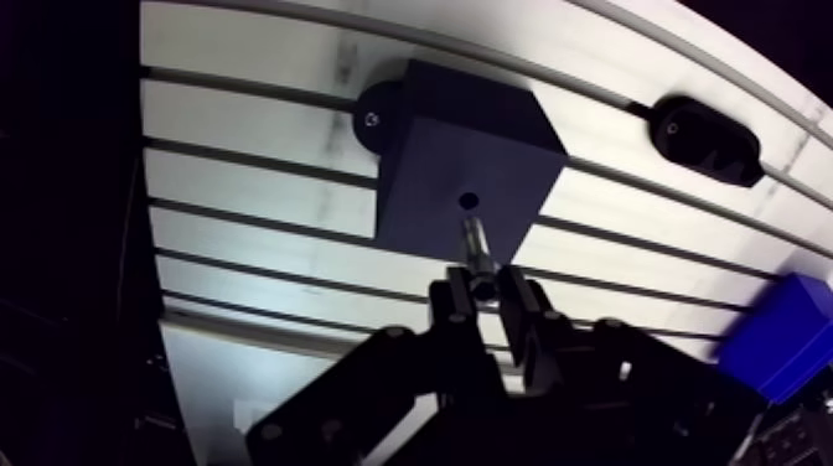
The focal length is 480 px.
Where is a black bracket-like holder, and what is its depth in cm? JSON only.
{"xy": [455, 128], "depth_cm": 19.7}
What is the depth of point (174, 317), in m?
0.386
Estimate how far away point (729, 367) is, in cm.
43.3
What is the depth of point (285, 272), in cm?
36.2
